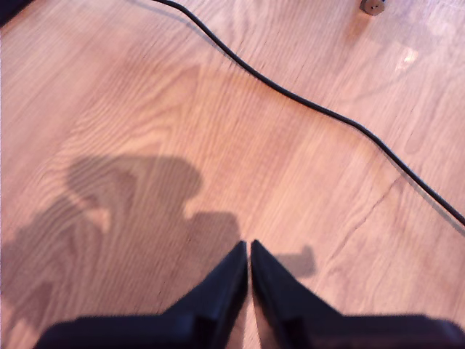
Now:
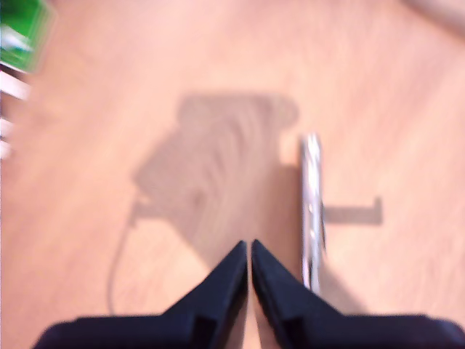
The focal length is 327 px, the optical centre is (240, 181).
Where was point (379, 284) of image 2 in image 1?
hidden
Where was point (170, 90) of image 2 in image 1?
out of view
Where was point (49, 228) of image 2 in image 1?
out of view
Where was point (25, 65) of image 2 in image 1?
out of view
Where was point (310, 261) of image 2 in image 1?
hidden
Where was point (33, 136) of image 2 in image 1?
out of view
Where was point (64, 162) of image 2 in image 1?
out of view
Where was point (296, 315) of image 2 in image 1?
on the gripper
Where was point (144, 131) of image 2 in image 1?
out of view
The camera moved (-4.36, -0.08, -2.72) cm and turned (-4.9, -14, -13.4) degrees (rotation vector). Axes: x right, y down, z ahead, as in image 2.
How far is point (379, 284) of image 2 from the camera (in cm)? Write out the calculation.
Match in image 1: hidden, so can't triangulate
Estimated depth ≈ 25.1 cm
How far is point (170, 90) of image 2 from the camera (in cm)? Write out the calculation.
Match in image 1: out of view, so can't triangulate
Estimated depth ≈ 30.2 cm
